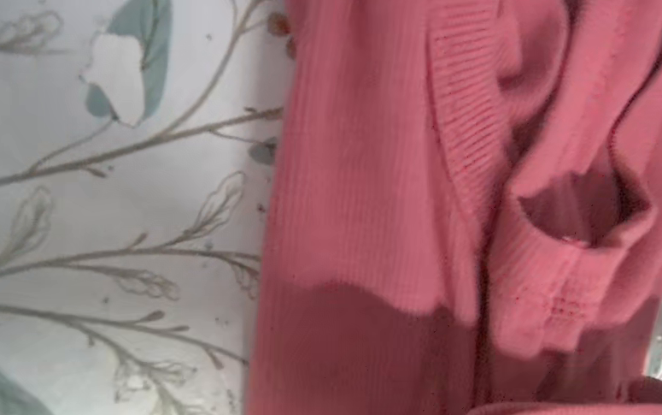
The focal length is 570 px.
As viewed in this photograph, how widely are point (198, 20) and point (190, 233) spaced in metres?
0.04

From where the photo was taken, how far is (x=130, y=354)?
0.13 meters

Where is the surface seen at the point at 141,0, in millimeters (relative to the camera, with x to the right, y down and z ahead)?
(-37, -38, 129)

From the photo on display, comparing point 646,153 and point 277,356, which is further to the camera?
point 646,153

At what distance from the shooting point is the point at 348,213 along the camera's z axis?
135mm

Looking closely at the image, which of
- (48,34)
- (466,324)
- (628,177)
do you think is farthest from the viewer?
(628,177)

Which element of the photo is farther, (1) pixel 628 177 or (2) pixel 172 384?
(1) pixel 628 177

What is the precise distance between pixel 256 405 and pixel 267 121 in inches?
2.46

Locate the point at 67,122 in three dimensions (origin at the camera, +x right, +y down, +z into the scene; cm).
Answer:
(-5.0, -1.5, 12.6)

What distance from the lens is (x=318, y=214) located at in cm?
13.4

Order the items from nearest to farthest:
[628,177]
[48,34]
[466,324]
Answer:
[48,34] < [466,324] < [628,177]

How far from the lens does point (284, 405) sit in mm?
137

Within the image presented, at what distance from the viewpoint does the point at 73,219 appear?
127 millimetres

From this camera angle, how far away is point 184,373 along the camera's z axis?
0.14m

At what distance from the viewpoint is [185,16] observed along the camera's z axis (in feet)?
0.43

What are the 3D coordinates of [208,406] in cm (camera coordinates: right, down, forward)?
(-2.8, 4.5, 14.1)

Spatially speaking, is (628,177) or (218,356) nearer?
(218,356)

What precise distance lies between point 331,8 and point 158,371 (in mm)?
85

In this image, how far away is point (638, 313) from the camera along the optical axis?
0.18 metres

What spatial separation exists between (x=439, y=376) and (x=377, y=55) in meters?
0.08

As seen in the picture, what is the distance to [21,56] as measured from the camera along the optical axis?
12.2 cm

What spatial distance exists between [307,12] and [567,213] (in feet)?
0.28

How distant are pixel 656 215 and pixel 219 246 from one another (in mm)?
124
